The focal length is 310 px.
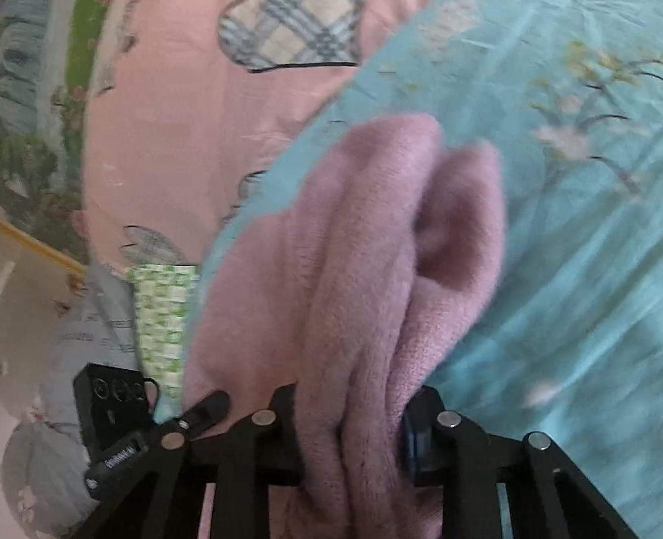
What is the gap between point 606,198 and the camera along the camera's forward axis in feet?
0.247

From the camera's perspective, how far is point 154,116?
34.6 centimetres

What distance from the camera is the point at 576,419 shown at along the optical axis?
0.063 metres

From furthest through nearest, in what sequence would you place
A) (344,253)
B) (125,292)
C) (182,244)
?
(125,292), (182,244), (344,253)

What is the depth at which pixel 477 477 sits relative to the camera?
0.050m

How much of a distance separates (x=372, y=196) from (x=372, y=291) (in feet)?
0.095

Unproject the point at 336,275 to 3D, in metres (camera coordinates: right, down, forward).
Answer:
(0.001, 0.002, 0.083)

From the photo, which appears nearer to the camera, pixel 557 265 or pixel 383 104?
pixel 557 265

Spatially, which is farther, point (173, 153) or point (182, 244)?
point (182, 244)

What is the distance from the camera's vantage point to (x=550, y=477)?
0.045 meters

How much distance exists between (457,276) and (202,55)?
0.390 m

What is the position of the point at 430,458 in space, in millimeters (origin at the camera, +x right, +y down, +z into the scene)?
(25, 49, 64)

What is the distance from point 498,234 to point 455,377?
0.057m

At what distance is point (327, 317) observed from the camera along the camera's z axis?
79mm

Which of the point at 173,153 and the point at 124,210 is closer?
the point at 173,153

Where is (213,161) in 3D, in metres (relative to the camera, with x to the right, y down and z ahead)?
(-0.183, -0.166, 0.420)

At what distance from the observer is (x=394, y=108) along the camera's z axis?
210 millimetres

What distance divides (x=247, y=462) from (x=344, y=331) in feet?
0.136

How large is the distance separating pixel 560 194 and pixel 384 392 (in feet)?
0.337

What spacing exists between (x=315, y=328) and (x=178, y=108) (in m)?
0.413

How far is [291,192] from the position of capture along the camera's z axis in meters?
0.327

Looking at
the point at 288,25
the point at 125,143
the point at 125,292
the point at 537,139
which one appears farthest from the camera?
the point at 125,292

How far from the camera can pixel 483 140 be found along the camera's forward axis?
131mm
